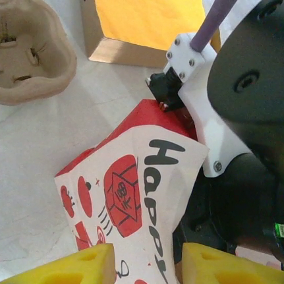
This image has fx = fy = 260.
Operator: Need to align with the pulp cup carrier at (4, 52): what's my horizontal and vertical correction? Report lengths in centimeters. No need to be exact.
Robot: 16 left, 5 up
Operator: How much farther forward along the gripper's axis is the pulp cup carrier at (4, 52) than the fingertips? Report lengths in centimeters. No need to be exact. Digits only.
Robot: 24
